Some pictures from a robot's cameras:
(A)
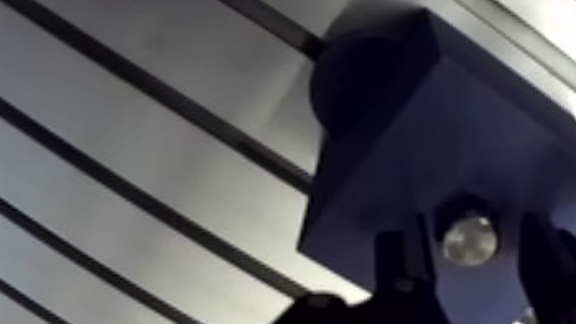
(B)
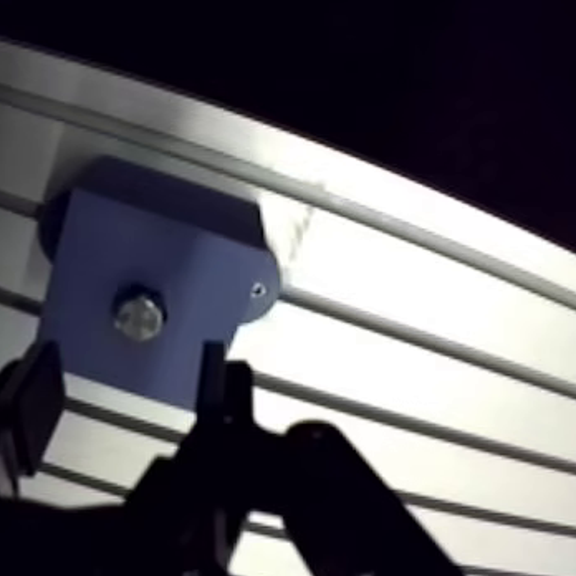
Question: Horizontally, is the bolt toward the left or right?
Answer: left

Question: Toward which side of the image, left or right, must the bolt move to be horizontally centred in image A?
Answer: left

